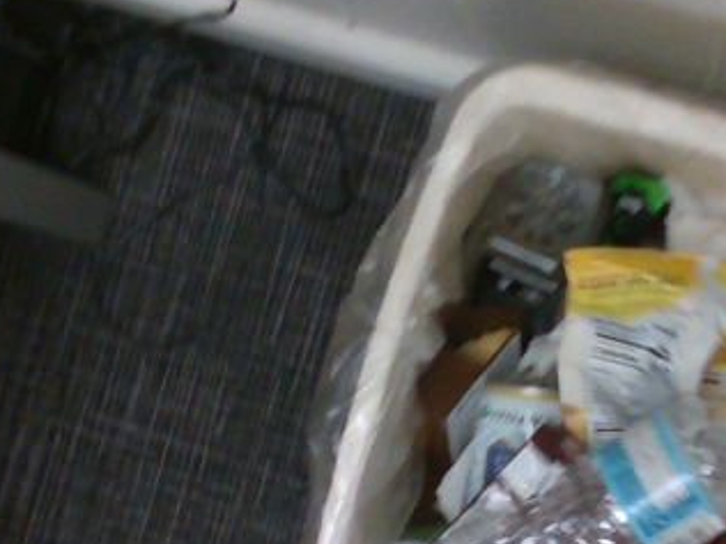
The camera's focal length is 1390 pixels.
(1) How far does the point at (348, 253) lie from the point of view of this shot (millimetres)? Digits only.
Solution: 1039
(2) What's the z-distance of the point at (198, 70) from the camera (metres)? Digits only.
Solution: 1.064
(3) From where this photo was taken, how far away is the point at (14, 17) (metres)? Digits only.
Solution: 1.071
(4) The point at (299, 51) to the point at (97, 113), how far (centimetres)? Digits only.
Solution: 17.0
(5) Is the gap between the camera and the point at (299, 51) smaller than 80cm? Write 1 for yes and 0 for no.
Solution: 0
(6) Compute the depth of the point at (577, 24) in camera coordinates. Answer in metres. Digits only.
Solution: 0.761
